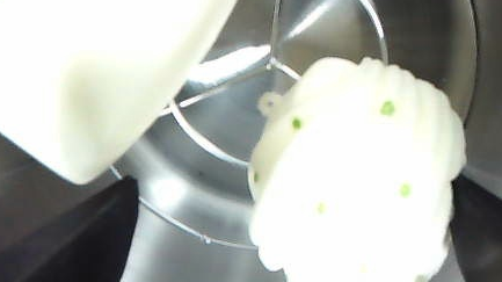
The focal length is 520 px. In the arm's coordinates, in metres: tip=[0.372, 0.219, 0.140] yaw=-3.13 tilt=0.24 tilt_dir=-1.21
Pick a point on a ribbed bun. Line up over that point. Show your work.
Ribbed bun: at (359, 179)
Spot straight below the gripper: (296, 192)
Offset right in the image ≈ 0.014 m
Offset up in the image ≈ 0.009 m
Image right, in the arm's axes = (cos(yaw), sin(yaw)) = (cos(-3.13), sin(-3.13)) = (-1.000, -0.012)
Image up, in the arm's axes = (-sin(yaw), cos(yaw)) = (0.012, -1.000)
Move = offset right × image right + offset up × image up = 0.014 × (-1.000, -0.012) + 0.009 × (0.012, -1.000) = (-0.014, -0.009) m
Target = tip + move = (0.372, 0.219) + (-0.014, -0.009) = (0.358, 0.210) m
Distance to move = √((-0.014)² + (-0.009)²) = 0.017 m
Lined up before moving (within 0.02 m)? 0.017 < 0.02, so yes
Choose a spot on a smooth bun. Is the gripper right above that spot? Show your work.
Smooth bun: at (96, 44)
Spot straight below the gripper: (296, 192)
Offset right in the image ≈ -0.036 m
Offset up in the image ≈ 0.037 m
Image right, in the arm's axes = (cos(yaw), sin(yaw)) = (cos(-3.13), sin(-3.13)) = (-1.000, -0.012)
Image up, in the arm's axes = (-sin(yaw), cos(yaw)) = (0.012, -1.000)
Move = offset right × image right + offset up × image up = -0.036 × (-1.000, -0.012) + 0.037 × (0.012, -1.000) = (0.036, -0.037) m
Target = tip + move = (0.372, 0.219) + (0.036, -0.037) = (0.408, 0.182) m
Distance to move = √(0.036² + (-0.037)²) = 0.052 m
Lined up (within 0.02 m)? 0.052 ≥ 0.02, so no
